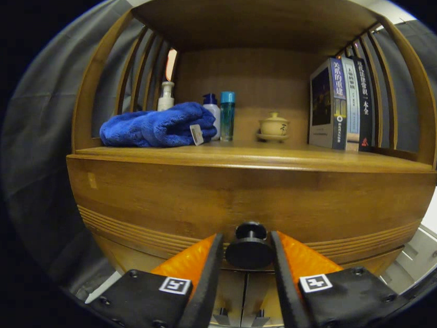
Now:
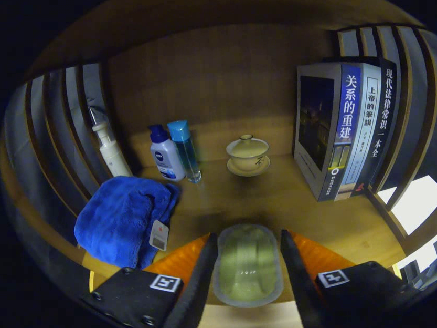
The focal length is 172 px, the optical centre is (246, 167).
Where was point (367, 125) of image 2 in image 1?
[352, 88]
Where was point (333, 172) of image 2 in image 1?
[339, 119]
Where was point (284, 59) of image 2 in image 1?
[302, 74]
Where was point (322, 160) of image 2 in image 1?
[329, 115]
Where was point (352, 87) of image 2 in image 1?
[337, 67]
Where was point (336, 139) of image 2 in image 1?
[334, 94]
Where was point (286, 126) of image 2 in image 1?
[303, 118]
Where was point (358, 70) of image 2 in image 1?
[339, 59]
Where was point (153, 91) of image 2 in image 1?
[210, 81]
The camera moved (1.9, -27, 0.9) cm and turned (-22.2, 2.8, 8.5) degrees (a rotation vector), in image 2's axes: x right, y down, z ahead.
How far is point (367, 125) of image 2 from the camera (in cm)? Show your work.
In image 1: (352, 88)
Lens distortion: too large to triangulate
Estimated depth ≈ 19.4 cm
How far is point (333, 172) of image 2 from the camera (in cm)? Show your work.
In image 1: (339, 119)
Lens distortion: too large to triangulate
Estimated depth ≈ 24.9 cm
